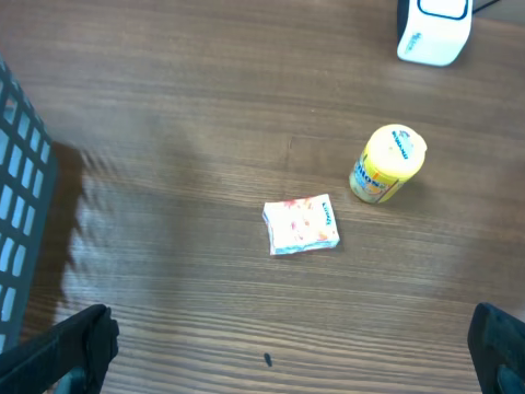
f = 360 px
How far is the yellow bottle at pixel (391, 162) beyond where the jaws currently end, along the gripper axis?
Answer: 25.2 centimetres.
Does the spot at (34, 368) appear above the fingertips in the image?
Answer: No.
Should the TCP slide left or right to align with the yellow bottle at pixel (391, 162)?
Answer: Right.
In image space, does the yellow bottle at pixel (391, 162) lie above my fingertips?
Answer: Yes.
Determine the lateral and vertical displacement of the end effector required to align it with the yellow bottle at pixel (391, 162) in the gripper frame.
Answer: Right: 9.5 centimetres, down: 4.8 centimetres.
